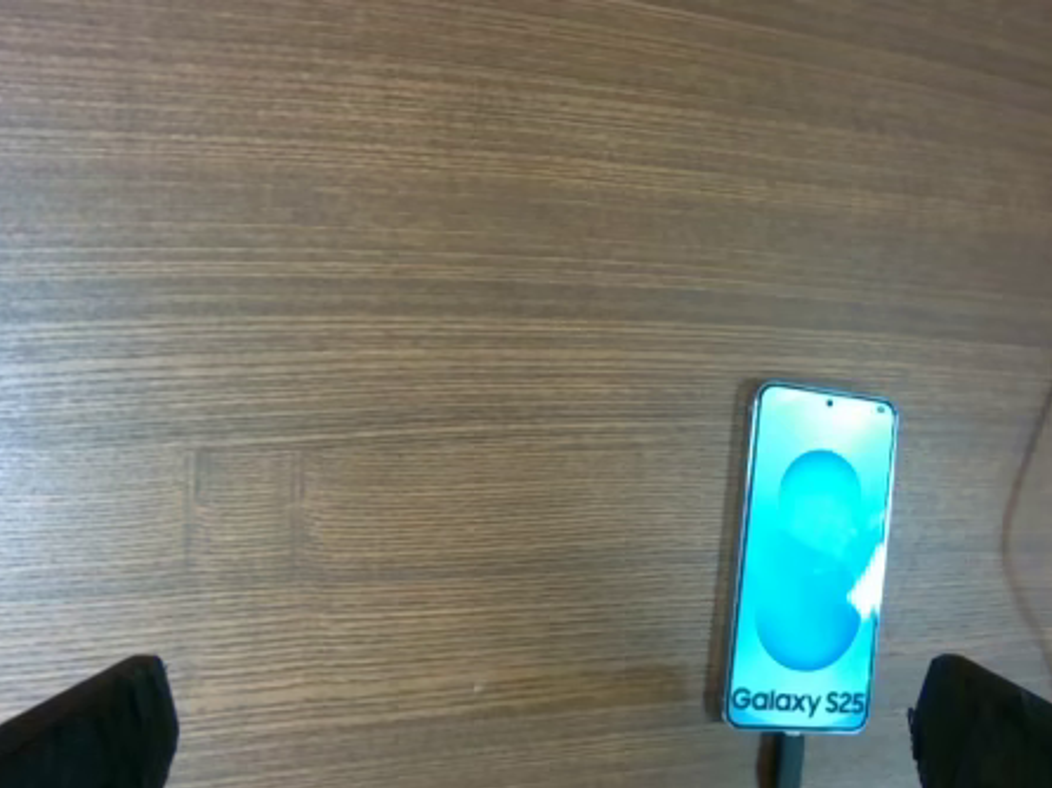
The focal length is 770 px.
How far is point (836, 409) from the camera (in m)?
0.33
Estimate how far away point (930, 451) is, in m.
0.36
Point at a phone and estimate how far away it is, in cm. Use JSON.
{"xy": [810, 586], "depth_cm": 32.7}
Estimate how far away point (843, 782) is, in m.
0.34
